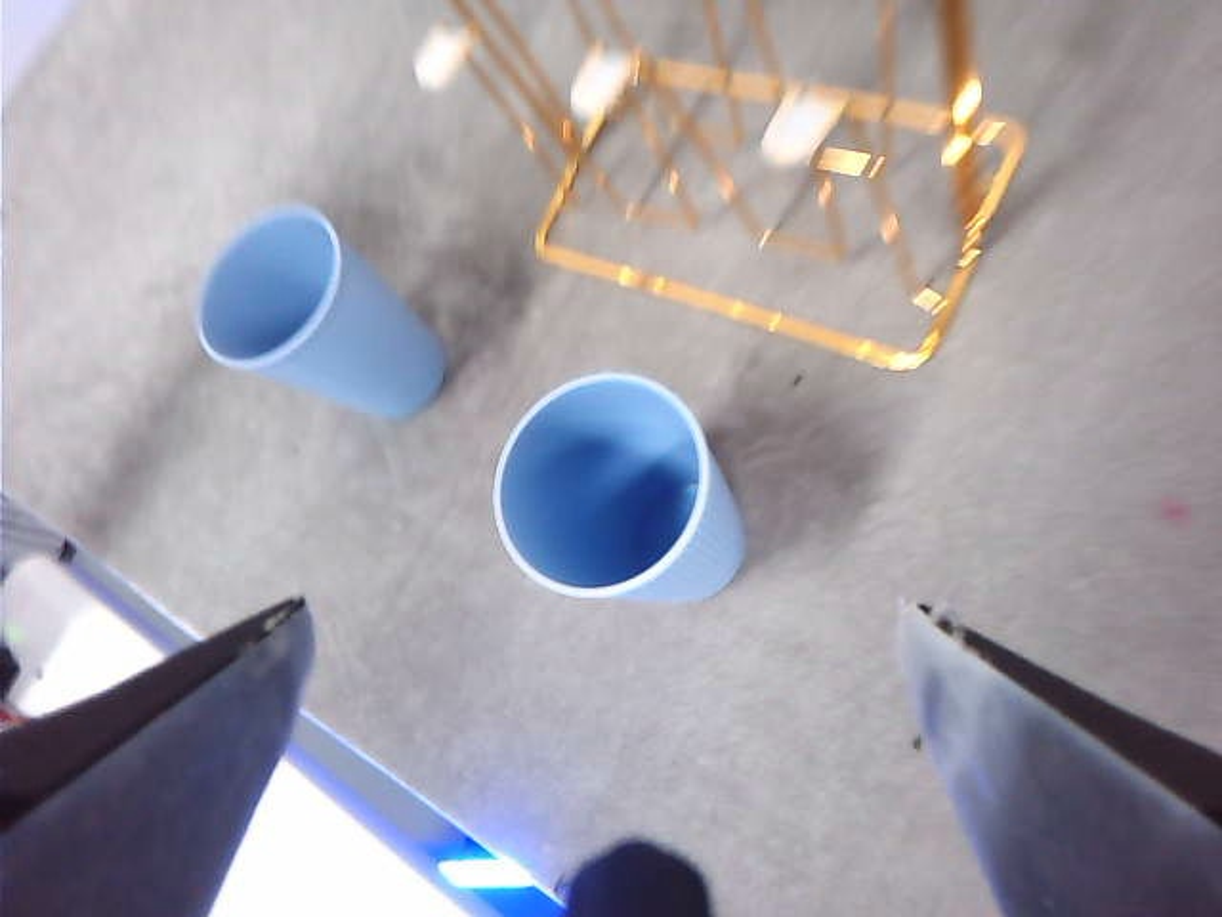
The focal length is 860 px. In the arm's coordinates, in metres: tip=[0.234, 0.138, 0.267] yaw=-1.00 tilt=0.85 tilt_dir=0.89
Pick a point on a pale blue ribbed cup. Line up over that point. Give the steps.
Pale blue ribbed cup: pixel (613, 501)
Spot straight below the gripper: (829, 757)
Error right in the image ≈ -0.080 m
Error up in the image ≈ 0.107 m
Image right, in the arm's axes = (cos(yaw), sin(yaw)) = (cos(-1.00), sin(-1.00)) = (0.540, -0.841)
Image up, in the arm's axes = (-sin(yaw), cos(yaw)) = (0.841, 0.540)
Move = error right × image right + error up × image up = -0.080 × (0.540, -0.841) + 0.107 × (0.841, 0.540) = (0.047, 0.125) m
New position = tip + move = (0.234, 0.138) + (0.047, 0.125) = (0.281, 0.263) m
Length of the move = √(0.047² + 0.125²) = 0.134 m
Lined up to begin with (within 0.02 m)? 0.134 ≥ 0.02, so no
